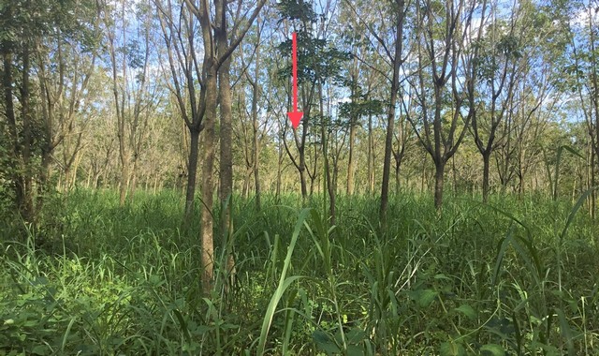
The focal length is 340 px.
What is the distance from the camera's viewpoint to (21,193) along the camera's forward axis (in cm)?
397

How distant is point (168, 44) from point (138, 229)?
2.97 meters

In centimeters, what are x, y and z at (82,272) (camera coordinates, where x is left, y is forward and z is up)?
(190, 300, -82)

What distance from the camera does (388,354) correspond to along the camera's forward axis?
1.61 m

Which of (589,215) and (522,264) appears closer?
(522,264)

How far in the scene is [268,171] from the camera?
71.6ft

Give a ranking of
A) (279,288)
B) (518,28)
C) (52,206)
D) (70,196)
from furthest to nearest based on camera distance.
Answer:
(518,28)
(70,196)
(52,206)
(279,288)

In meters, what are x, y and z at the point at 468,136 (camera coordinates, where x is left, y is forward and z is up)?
(-7.79, 15.79, 1.92)

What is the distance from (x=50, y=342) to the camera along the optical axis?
1.79m

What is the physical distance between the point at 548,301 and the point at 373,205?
118 inches

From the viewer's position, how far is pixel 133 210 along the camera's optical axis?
6164 millimetres

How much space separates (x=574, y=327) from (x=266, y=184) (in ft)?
71.1

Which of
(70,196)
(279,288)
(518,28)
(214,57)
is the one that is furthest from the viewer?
(518,28)

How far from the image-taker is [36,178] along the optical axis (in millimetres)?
4137

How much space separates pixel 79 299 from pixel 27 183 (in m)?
2.81

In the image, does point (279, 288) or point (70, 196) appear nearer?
point (279, 288)

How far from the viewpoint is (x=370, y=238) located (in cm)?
347

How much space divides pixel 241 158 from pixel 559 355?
13.6m

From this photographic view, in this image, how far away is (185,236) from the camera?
377 cm

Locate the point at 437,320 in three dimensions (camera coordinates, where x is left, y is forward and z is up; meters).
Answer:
(-0.73, 1.81, -0.75)

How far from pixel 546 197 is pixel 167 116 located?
1718 centimetres

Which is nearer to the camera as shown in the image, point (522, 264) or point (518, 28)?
point (522, 264)

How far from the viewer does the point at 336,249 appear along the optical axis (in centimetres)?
276
